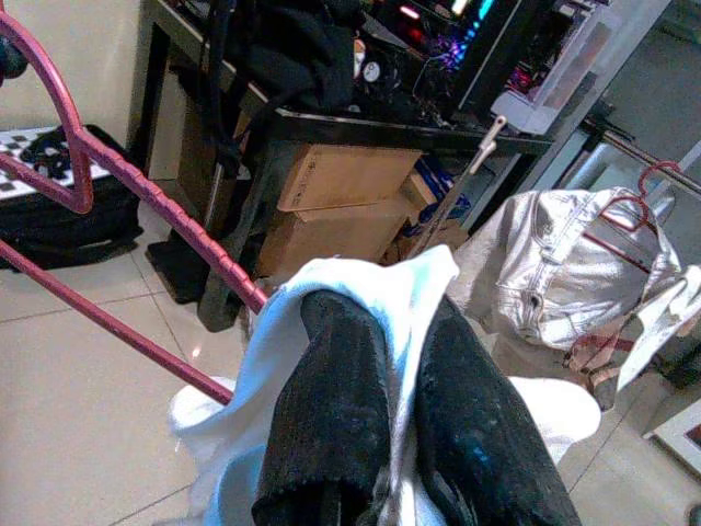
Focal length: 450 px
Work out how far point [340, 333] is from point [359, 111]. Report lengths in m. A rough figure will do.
1.08m
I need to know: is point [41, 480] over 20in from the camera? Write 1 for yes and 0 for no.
1
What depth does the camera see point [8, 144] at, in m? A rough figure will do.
1.20m
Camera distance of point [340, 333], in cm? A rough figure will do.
7cm
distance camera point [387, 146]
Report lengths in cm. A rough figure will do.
118cm
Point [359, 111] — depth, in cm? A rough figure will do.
109cm
